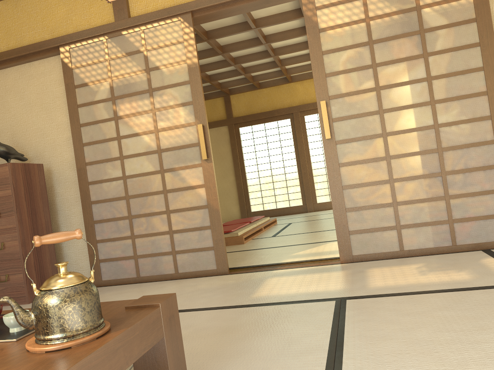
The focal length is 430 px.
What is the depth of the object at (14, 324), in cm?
133.3
